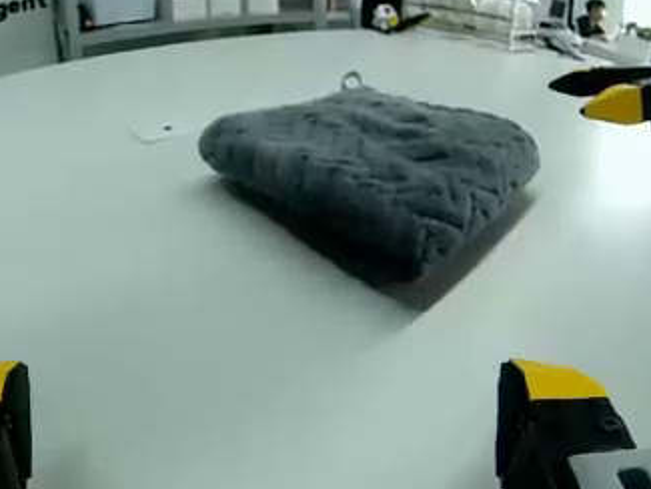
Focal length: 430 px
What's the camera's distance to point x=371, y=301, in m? around 0.206 m
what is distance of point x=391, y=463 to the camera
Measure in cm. around 13.5 cm
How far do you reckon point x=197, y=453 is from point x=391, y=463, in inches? around 2.6 in
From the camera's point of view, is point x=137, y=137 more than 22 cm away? yes
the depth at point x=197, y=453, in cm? around 13.1 cm
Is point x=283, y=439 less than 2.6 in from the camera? no
